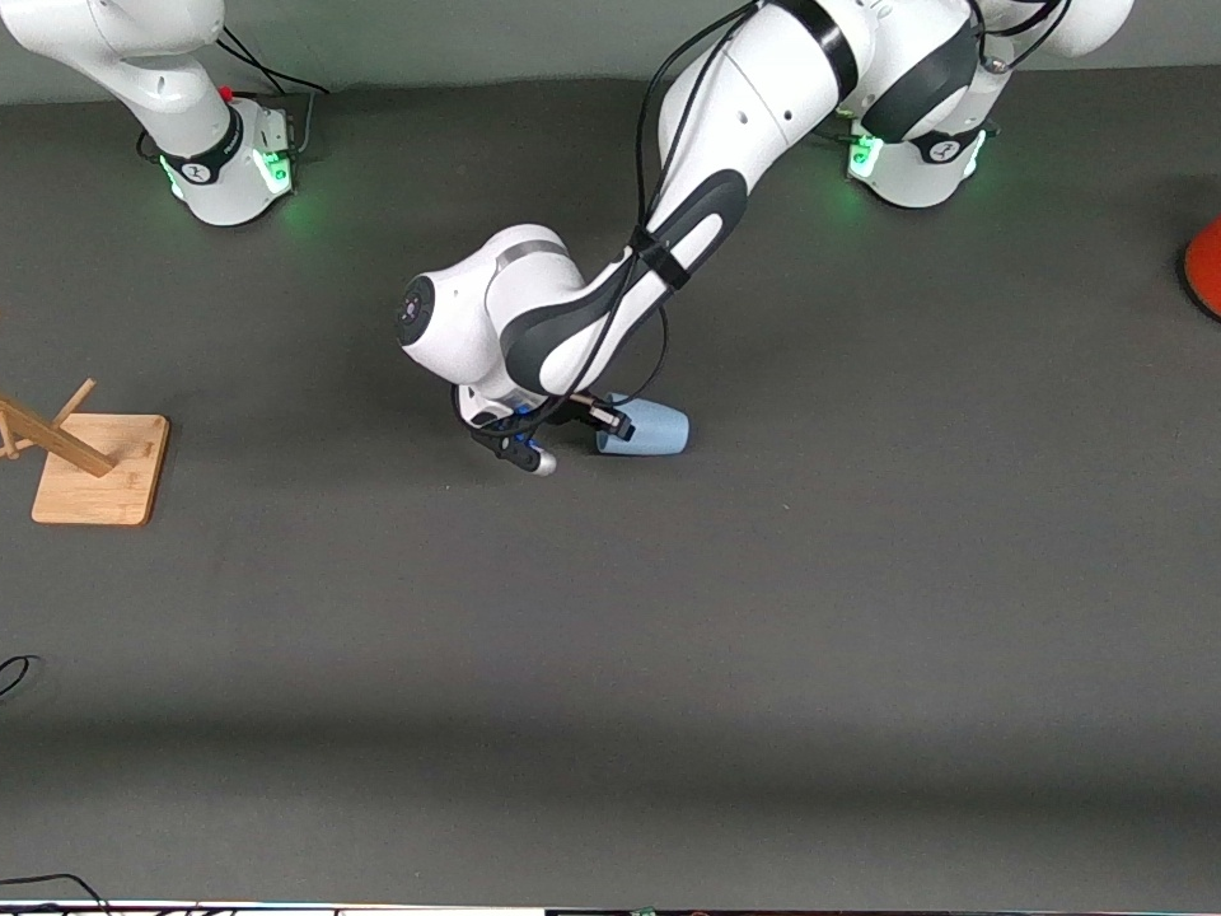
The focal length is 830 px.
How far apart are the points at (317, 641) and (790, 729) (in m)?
0.587
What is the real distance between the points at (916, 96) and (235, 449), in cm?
90.7
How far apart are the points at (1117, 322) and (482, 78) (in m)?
1.010
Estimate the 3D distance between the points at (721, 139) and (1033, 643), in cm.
73.2
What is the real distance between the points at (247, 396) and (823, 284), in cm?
83.4
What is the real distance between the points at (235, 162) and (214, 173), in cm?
3.5
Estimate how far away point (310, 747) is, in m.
0.995
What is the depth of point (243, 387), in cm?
117.1
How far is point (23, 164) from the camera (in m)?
1.327
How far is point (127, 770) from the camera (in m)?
0.993
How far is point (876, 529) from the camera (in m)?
1.059
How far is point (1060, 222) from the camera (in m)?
1.207
